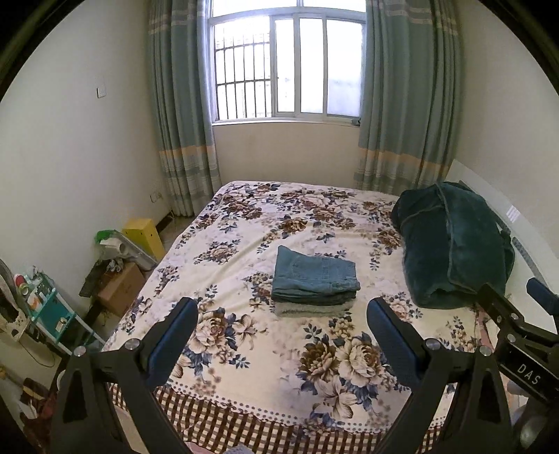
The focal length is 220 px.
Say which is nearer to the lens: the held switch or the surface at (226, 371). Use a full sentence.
I'd need a view that shows the held switch, and this one doesn't.
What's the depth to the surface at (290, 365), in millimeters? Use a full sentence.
The camera sees the surface at (290, 365) at a depth of 631 mm.
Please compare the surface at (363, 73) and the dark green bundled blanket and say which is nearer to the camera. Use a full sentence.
Between the surface at (363, 73) and the dark green bundled blanket, the one more in the foreground is the dark green bundled blanket.
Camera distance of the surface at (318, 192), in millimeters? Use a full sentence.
Seen from the camera, the surface at (318, 192) lies at a depth of 1547 mm.
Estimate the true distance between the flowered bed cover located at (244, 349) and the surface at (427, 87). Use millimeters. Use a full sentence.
The distance separating the flowered bed cover located at (244, 349) and the surface at (427, 87) is roughly 2039 mm.
